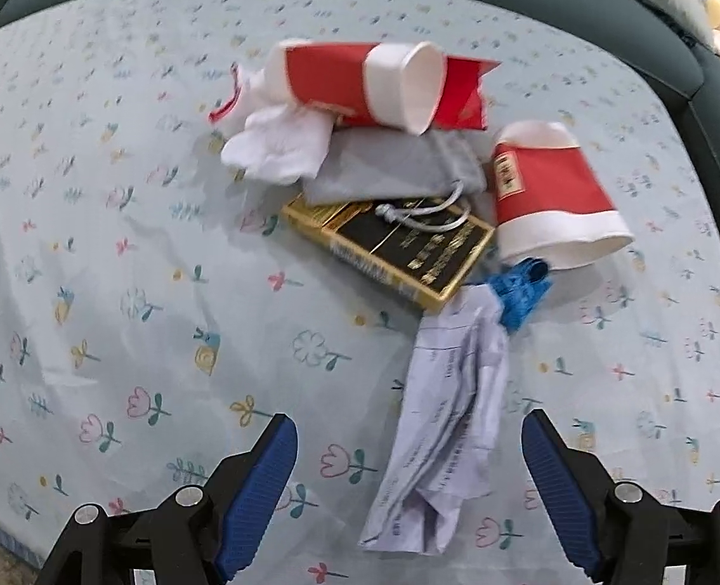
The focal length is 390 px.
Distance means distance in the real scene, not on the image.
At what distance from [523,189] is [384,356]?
0.112 m

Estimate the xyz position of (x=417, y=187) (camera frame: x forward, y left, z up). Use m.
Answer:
(0.196, -0.029, 0.055)

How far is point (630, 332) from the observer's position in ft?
0.642

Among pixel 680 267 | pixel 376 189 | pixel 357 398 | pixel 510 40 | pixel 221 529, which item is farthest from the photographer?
pixel 510 40

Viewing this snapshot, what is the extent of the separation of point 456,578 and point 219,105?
31.3cm

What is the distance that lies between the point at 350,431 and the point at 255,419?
4.2cm

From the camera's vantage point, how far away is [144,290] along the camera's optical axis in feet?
0.594

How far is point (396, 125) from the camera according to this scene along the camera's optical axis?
0.177m

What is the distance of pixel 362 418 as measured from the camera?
0.166 meters

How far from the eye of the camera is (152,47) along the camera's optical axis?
0.900 feet

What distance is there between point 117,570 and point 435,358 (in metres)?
0.142

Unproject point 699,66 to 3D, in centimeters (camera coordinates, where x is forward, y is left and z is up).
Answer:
(59.5, -85.3, 62.1)

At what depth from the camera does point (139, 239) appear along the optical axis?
0.193 metres

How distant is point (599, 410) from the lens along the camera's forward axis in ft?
0.572

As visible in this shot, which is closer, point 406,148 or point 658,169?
point 406,148

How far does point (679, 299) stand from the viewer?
21.0cm

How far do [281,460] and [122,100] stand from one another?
0.973 ft

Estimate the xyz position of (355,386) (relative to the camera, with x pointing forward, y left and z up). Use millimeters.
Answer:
(172, 2, -42)

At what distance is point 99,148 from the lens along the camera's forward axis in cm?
21.9

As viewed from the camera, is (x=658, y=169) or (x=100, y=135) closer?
(x=100, y=135)

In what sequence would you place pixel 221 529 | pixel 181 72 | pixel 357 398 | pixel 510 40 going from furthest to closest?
1. pixel 510 40
2. pixel 181 72
3. pixel 357 398
4. pixel 221 529

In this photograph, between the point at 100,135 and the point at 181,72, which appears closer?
the point at 100,135

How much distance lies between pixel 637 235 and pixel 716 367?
0.118 metres
